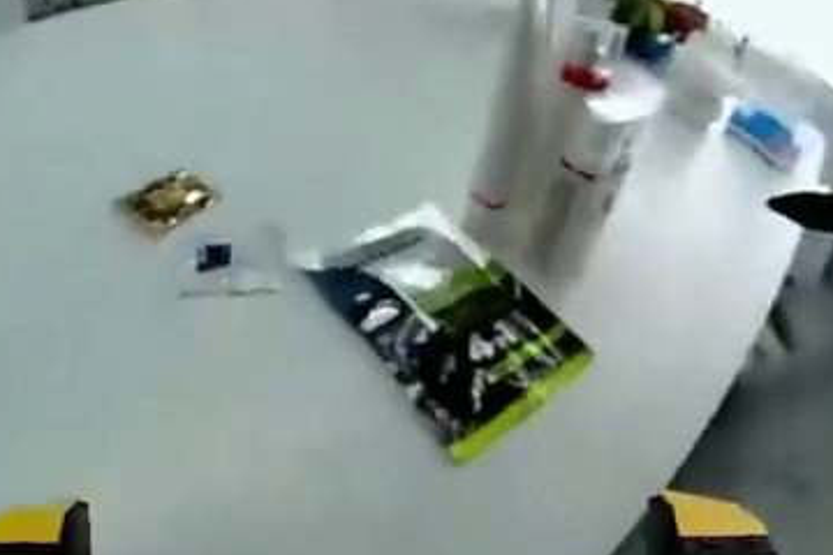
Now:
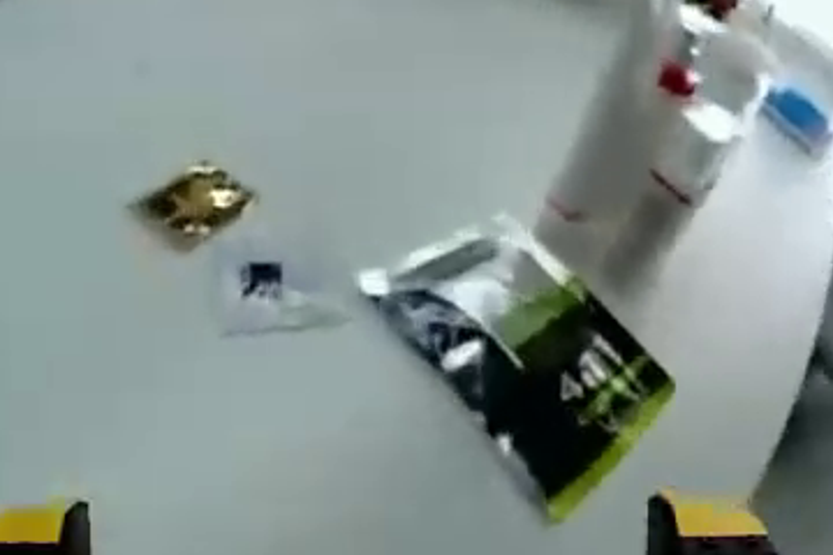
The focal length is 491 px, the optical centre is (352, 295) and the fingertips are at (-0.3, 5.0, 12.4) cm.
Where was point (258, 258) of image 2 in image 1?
[213, 241]
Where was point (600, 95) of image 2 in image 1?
[503, 91]
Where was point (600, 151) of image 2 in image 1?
[510, 143]
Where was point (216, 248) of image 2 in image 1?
[180, 236]
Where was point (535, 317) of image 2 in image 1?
[453, 290]
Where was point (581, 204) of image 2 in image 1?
[501, 194]
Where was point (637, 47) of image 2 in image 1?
[532, 44]
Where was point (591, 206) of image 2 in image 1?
[509, 196]
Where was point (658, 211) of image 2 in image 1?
[568, 193]
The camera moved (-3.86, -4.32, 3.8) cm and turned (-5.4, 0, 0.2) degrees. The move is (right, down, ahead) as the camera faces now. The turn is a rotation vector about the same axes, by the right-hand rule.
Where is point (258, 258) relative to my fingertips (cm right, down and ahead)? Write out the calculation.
In image 1: (213, 241)
Lens distortion: small
Corrected for the turn = (213, 241) rotated by (5.4, 0, -0.2) degrees = (211, 194)
Shift in y = 194 - 258 = -64 px
Pixels from centre = 194 - 295 = -101 px
Depth = (focal length * move down - pixels from centre * move ahead) / shift = (491 * (-4.32) - (-101) * 3.8) / (-64) = (-2121.12 - (-383.8)) / (-64) = -1737.32 / (-64) = 27.1 cm
Right of the camera = (x - centre x) * depth / focal length = (258 - 352) * 27.1 / 491 = -5.2 cm
Down from the camera = (y - centre y) * depth / focal length = (258 - 295) * 27.1 / 491 = -2.0 cm
From the fingertips = (right, down, depth) - fingertips = (-5.2, -2.0, 27.1) - (-0.3, 5.0, 12.4) = (-4.9, -7.0, 14.7) cm
Between the fingers? no
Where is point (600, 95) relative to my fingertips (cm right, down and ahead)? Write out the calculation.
In image 1: (503, 91)
Lens distortion: too large to triangulate
Depth ~ 21.4 cm
Right of the camera ~ 12.8 cm
Down from the camera ~ -10.3 cm
From the fingertips = (right, down, depth) - fingertips = (12.8, -10.3, 21.4) - (-0.3, 5.0, 12.4) = (13.1, -15.3, 9.0) cm
Between the fingers? no
